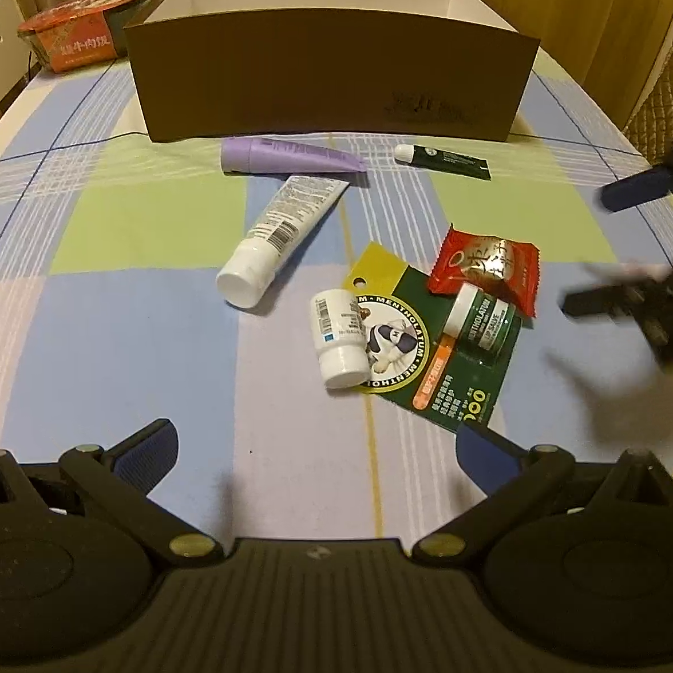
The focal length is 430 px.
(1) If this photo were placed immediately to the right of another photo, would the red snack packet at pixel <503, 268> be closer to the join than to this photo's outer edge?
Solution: no
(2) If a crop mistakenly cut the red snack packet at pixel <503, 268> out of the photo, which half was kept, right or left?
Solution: left
